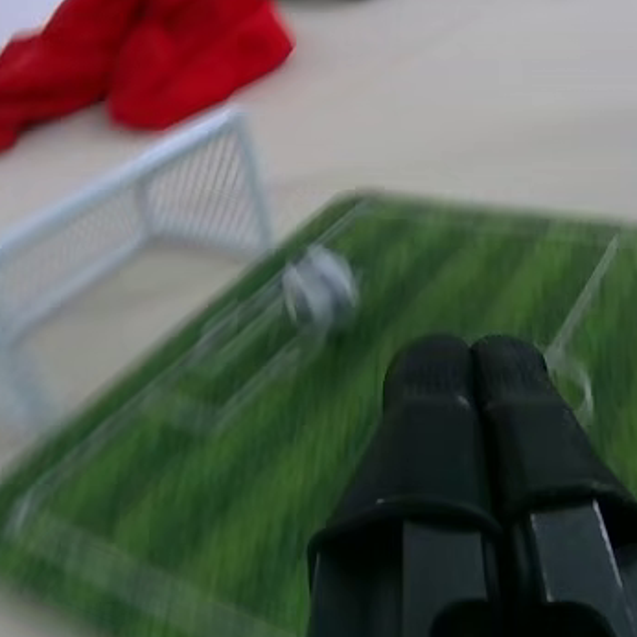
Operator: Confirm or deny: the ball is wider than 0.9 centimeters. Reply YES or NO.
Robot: YES.
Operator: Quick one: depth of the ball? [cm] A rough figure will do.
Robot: The ball sits about 22 centimeters away.
